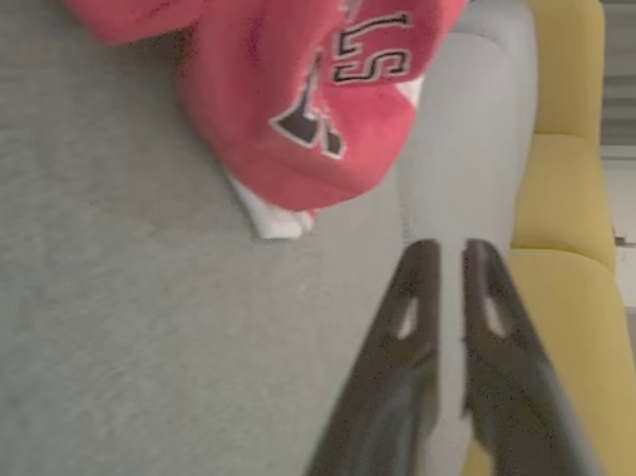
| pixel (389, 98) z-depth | 21.1 cm |
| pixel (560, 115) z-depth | 273.1 cm |
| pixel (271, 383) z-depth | 24.2 cm |
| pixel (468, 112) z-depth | 94.2 cm |
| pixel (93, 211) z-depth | 16.2 cm |
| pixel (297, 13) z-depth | 13.4 cm |
